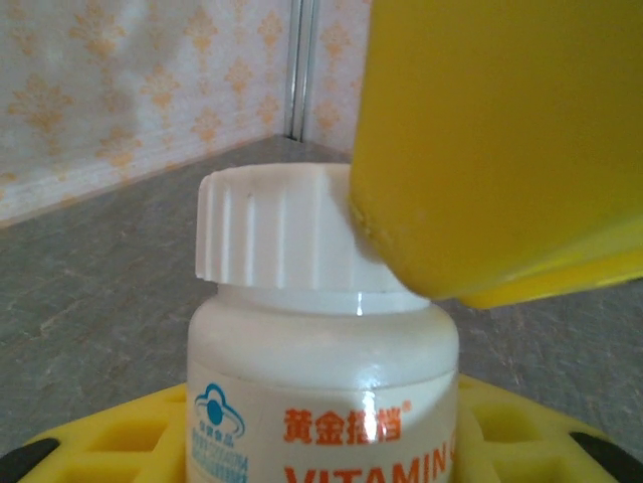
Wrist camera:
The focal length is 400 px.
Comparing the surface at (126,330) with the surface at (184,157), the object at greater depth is the surface at (184,157).
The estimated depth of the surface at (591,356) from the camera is 30.9 centimetres.
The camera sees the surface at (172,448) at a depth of 6.2 centimetres.
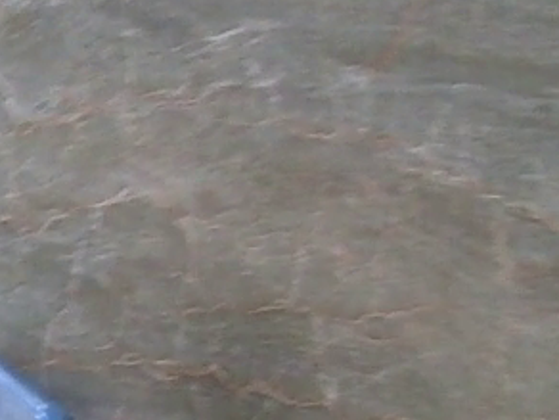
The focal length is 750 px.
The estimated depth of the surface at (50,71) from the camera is 17.4 centimetres.
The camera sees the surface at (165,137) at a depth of 17.2 centimetres.
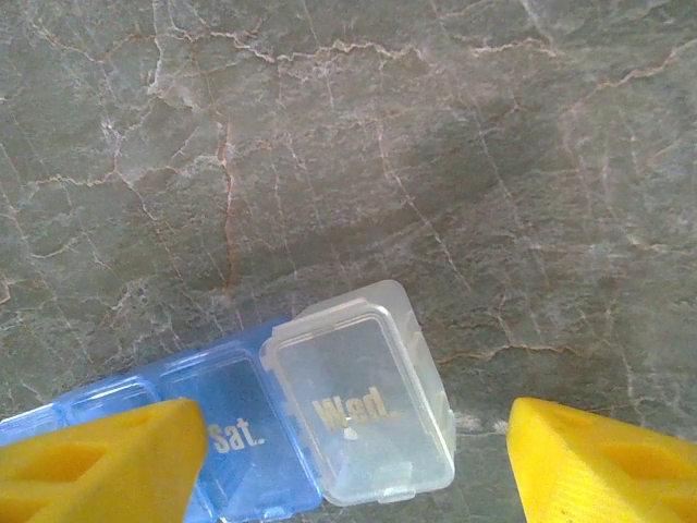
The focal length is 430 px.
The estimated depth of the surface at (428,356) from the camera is 9.4 centimetres.
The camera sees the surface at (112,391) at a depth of 9.9 centimetres.
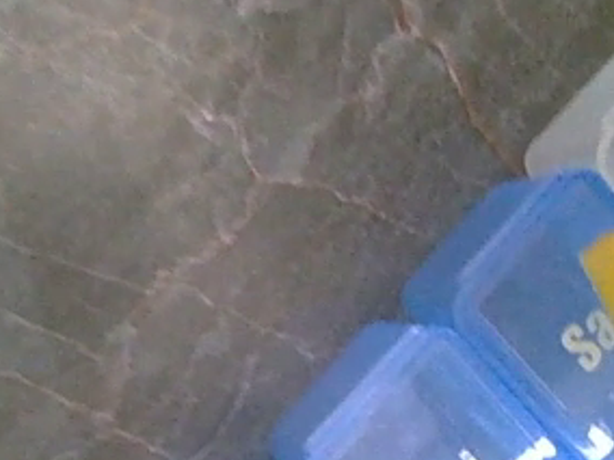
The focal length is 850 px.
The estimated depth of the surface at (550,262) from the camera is 11.1 centimetres.
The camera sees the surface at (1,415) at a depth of 11.1 centimetres.
